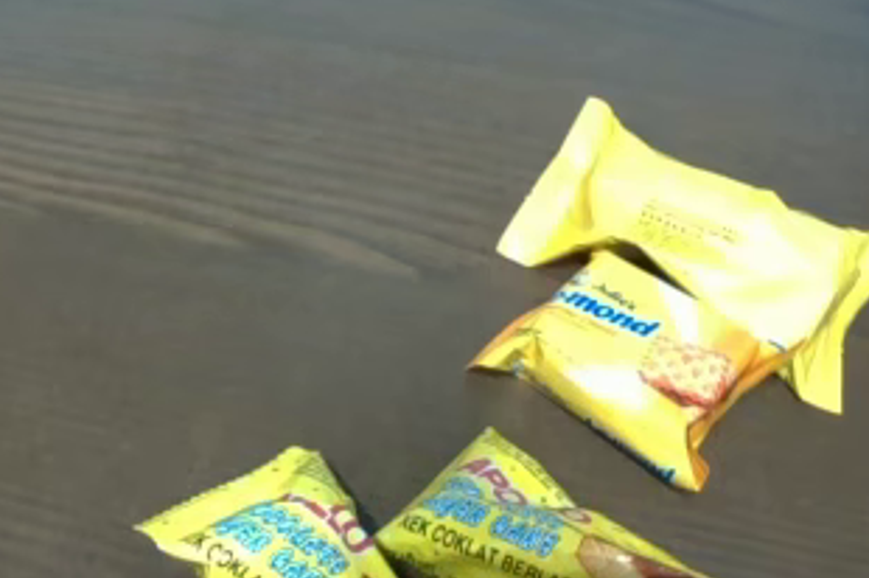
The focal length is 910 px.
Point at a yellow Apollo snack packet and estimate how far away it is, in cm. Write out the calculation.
Location: (786, 270)
Edge pixels: (538, 180), (854, 317)
Size in the image = √((854 − 538)² + (317 − 180)²) = 344 px
Physical size ≈ 11.0 cm
Depth = focal length × physical size ÷ size in the image = 910 × 11.0 ÷ 344 = 29.1 cm
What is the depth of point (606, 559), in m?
0.210
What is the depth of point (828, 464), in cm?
26.8
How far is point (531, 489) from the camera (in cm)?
23.7
